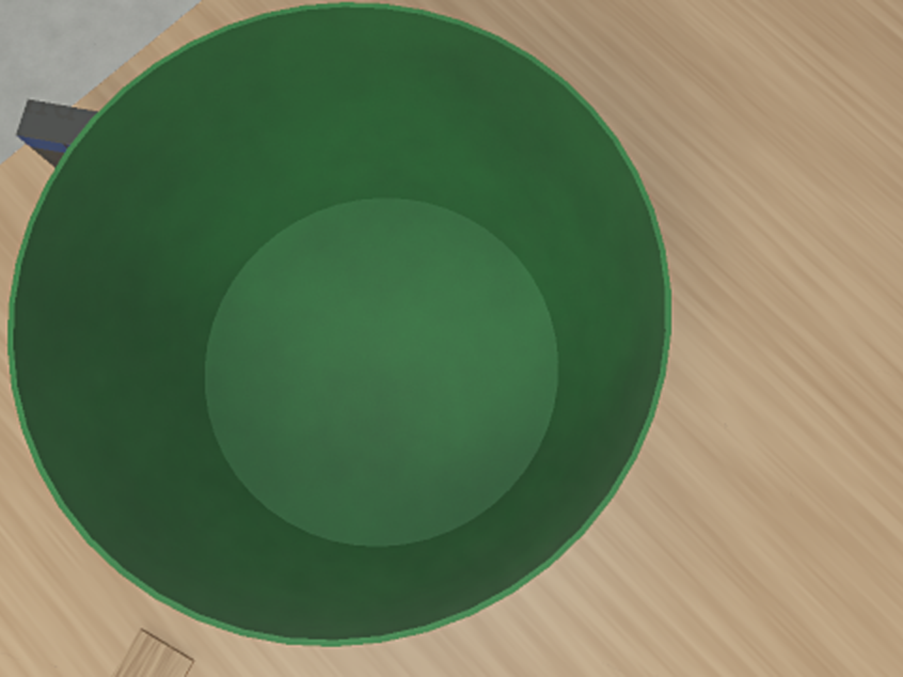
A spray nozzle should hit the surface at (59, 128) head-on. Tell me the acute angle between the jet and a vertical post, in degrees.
0°

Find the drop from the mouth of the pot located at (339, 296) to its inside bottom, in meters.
0.124 metres

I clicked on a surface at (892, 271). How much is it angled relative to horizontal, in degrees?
0°

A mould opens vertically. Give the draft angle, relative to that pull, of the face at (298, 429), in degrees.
90°

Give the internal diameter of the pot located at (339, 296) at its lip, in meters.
0.222 metres

